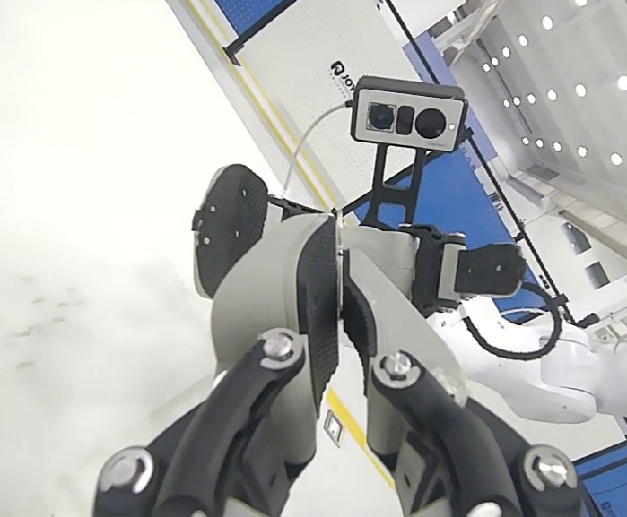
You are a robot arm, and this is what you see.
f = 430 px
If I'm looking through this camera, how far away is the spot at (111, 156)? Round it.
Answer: 0.38 meters
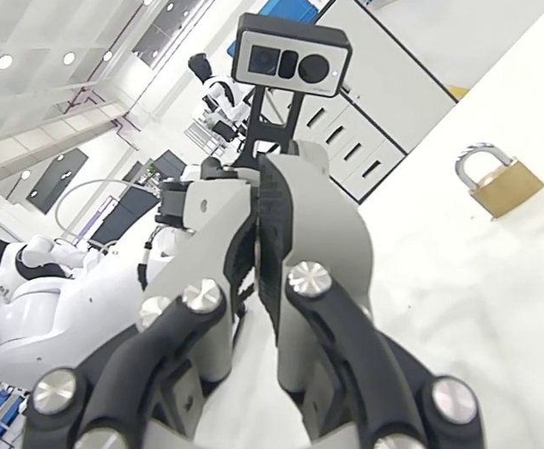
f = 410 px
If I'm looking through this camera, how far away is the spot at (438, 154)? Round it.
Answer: 0.50 meters
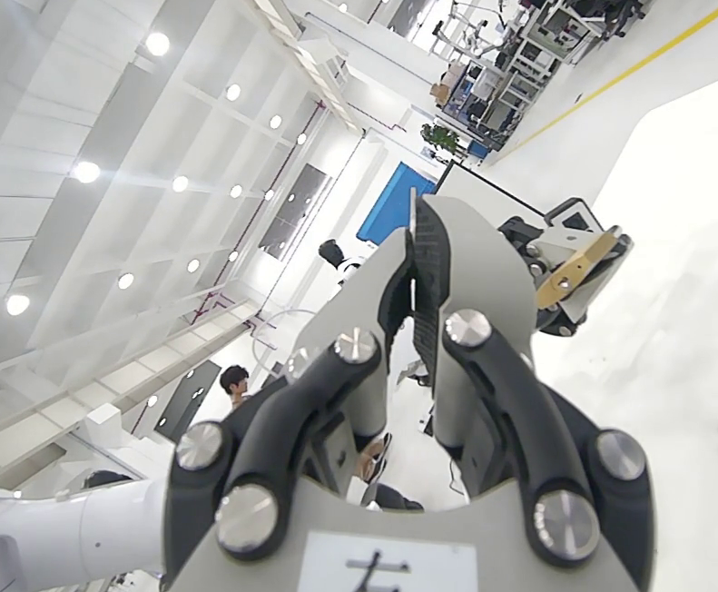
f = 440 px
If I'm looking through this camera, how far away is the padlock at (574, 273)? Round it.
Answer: 0.23 meters
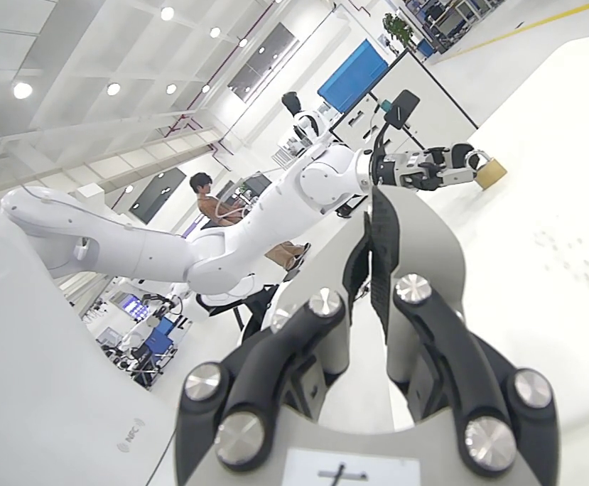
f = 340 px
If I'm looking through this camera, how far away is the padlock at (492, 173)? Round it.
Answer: 0.47 meters
